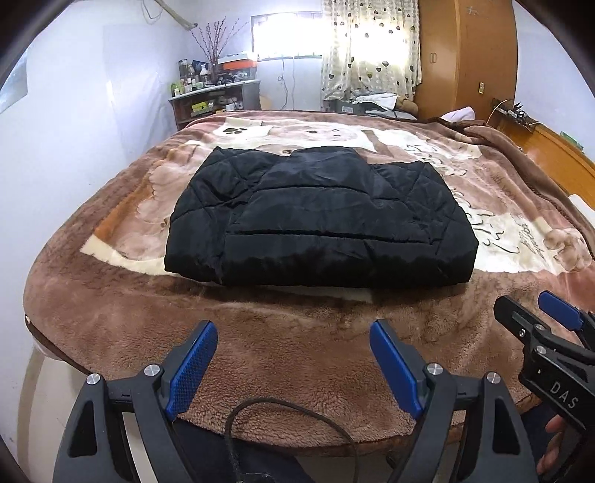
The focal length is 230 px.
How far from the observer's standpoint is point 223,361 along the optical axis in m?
0.209

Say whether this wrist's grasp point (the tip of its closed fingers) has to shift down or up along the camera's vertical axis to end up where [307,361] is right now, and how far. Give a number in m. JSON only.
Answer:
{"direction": "down", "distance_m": 0.069}

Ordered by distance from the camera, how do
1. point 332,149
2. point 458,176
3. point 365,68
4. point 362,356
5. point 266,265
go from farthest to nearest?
point 365,68, point 458,176, point 332,149, point 266,265, point 362,356

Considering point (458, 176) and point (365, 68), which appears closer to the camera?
point (458, 176)

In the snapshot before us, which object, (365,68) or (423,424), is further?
(365,68)

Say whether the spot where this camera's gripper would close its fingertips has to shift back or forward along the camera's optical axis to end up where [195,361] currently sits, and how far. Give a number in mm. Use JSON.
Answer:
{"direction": "back", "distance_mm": 45}

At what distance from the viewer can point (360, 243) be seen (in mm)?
268

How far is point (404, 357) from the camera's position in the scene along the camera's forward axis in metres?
0.080

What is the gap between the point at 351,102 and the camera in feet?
5.157

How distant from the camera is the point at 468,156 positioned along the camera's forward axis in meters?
0.748

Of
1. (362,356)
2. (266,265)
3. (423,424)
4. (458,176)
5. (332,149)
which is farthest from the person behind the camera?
(458,176)

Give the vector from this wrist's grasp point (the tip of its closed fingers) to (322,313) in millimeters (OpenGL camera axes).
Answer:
(35, -35, -157)

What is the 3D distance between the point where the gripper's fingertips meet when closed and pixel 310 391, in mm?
110

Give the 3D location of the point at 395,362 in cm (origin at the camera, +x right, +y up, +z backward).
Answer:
(4.2, -4.3, -8.2)

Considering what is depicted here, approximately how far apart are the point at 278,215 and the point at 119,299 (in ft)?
0.846

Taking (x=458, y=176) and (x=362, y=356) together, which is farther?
(x=458, y=176)

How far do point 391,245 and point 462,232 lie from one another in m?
0.137

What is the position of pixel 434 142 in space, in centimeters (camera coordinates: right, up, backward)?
(68.5, 57.3, -86.3)

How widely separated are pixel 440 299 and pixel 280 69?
2250 millimetres

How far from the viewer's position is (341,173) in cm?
30.9

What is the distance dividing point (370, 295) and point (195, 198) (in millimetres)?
286

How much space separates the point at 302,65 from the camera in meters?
1.528

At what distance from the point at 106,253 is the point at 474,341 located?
0.647m

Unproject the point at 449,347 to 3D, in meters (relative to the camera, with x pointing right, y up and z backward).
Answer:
(0.199, -0.114, -0.230)

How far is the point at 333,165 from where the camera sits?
322 millimetres

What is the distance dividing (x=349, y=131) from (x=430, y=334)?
0.897 meters

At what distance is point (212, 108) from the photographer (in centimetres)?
157.1
